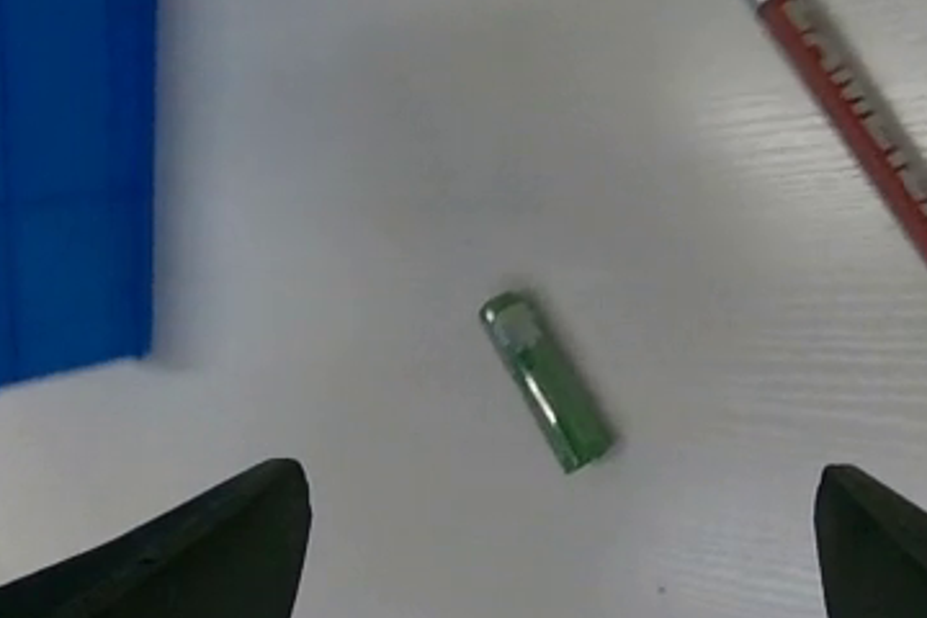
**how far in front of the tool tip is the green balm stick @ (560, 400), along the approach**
Roughly 13.6 cm ahead of the tips.

